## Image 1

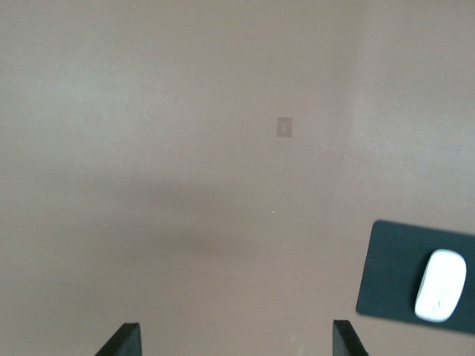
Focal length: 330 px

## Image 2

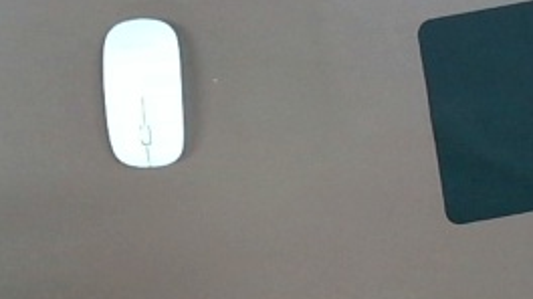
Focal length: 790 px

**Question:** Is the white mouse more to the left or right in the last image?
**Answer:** left

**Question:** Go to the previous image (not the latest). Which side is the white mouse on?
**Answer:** right

